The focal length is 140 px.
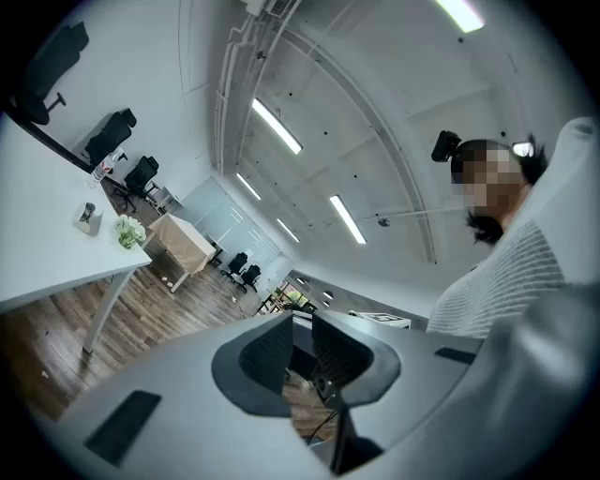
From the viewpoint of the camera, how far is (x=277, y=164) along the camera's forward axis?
12.045ft

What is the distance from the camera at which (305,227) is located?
5235 millimetres

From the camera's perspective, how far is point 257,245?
5160 millimetres

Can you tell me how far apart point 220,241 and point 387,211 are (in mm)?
4971

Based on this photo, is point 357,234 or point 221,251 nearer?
point 357,234

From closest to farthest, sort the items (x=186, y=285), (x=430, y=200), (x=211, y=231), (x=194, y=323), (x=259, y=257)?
(x=194, y=323) → (x=430, y=200) → (x=186, y=285) → (x=211, y=231) → (x=259, y=257)

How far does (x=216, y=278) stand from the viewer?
3.475 m

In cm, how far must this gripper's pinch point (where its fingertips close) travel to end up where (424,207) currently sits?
272.0

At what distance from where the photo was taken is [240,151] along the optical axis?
3.349 meters

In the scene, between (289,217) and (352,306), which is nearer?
(352,306)

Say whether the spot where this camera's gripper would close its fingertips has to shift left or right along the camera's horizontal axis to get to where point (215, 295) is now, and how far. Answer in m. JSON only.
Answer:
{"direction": "left", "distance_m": 1.818}

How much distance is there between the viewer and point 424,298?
2286 millimetres

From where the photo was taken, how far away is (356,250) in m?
4.307

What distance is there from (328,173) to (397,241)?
2247 mm

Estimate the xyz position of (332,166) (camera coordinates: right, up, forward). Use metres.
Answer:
(0.645, 1.552, 2.719)

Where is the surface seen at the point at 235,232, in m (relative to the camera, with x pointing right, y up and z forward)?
(-2.334, 0.314, 4.786)

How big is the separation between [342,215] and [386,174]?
1.062 m

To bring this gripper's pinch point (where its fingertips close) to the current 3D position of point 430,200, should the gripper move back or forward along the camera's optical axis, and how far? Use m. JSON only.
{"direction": "forward", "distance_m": 1.591}

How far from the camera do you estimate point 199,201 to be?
413.1cm

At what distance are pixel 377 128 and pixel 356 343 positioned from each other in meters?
2.399

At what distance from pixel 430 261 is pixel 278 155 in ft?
14.565

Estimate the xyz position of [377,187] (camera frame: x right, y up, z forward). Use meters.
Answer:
(1.448, 1.010, 2.427)

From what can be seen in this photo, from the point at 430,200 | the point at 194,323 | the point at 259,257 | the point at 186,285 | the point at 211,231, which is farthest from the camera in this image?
the point at 259,257

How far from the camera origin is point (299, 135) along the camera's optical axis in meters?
2.577

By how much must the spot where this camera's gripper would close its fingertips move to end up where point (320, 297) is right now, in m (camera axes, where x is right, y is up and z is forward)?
(0.743, -2.218, 5.294)

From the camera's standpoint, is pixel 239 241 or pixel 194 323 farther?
pixel 239 241

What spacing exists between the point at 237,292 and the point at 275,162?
399.5 cm
